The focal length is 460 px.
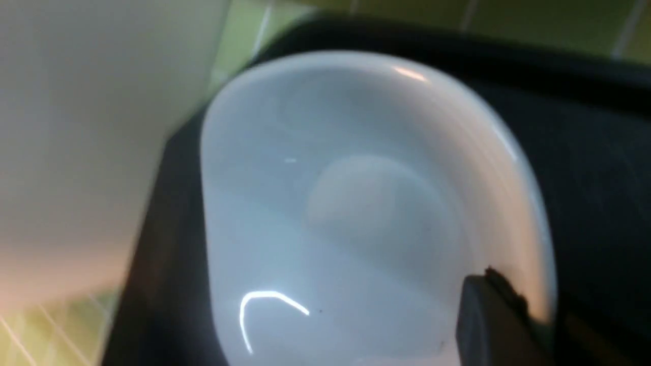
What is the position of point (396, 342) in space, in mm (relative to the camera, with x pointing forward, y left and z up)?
(160, -22, -52)

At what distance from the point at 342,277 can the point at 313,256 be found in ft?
0.048

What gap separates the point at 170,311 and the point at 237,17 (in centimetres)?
14.2

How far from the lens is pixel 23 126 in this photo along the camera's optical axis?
172mm

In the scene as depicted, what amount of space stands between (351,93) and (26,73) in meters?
0.117

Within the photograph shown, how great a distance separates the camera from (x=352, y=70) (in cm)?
13.9

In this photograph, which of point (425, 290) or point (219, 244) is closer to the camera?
point (425, 290)

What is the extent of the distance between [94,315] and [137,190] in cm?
10.3

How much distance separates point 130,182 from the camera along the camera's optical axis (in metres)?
0.223

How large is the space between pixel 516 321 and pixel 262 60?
5.63 inches

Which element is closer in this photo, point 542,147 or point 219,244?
point 542,147

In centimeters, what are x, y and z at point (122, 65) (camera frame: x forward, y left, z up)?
(19.5, 8.9, 5.3)

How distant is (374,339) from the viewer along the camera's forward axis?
16.5 centimetres

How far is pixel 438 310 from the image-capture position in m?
0.152

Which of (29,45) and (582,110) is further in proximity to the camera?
(29,45)

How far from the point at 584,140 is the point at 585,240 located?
28 mm

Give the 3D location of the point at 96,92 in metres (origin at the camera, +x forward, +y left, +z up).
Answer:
(0.190, 0.098, 0.041)

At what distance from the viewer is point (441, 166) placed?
142 mm

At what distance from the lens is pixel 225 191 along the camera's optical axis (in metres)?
0.185

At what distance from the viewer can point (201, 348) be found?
0.741ft

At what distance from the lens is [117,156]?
211 millimetres
